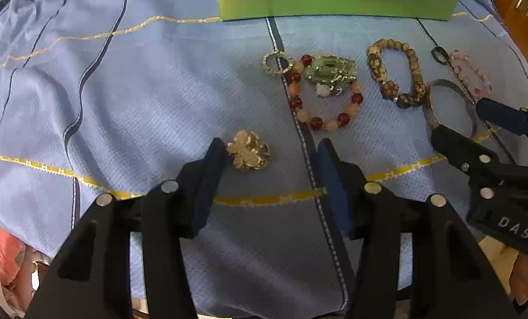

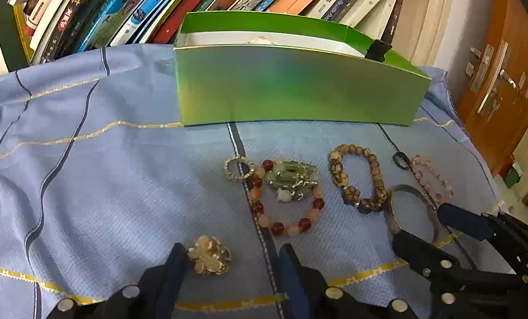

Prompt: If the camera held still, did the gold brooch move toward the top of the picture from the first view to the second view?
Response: no

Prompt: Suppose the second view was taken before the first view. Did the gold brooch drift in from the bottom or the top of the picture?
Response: the bottom

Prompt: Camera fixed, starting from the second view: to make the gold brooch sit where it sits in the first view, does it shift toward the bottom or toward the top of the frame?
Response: toward the top

